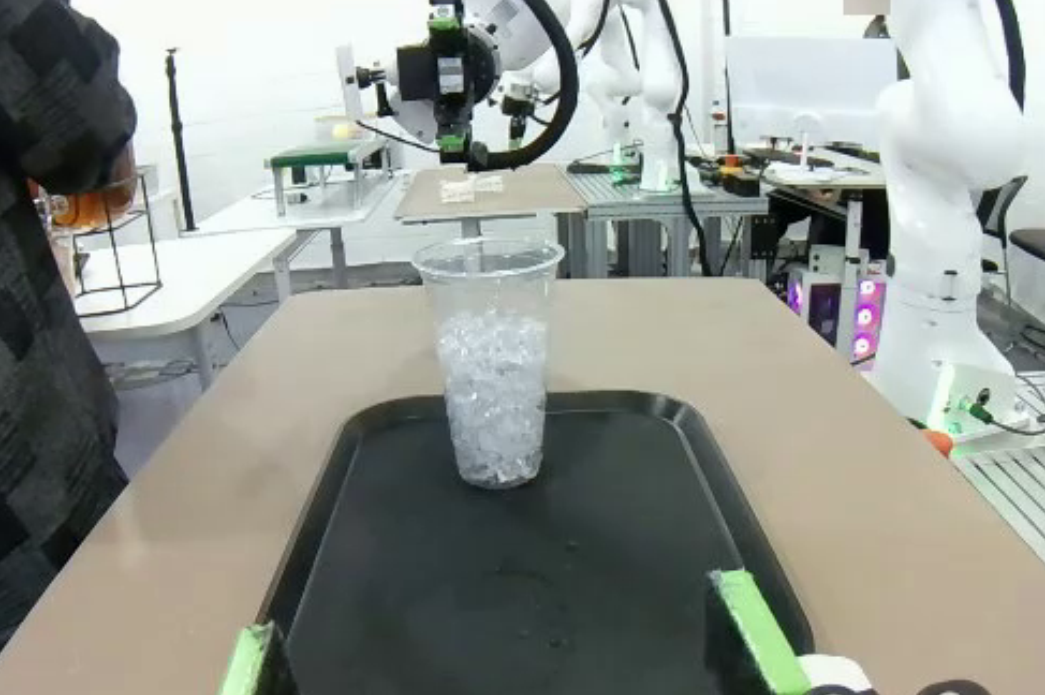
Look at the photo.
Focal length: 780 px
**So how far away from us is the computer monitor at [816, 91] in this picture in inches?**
85.3 in

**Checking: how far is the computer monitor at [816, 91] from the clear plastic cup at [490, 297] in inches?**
87.2 in

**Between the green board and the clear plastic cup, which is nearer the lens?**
The clear plastic cup

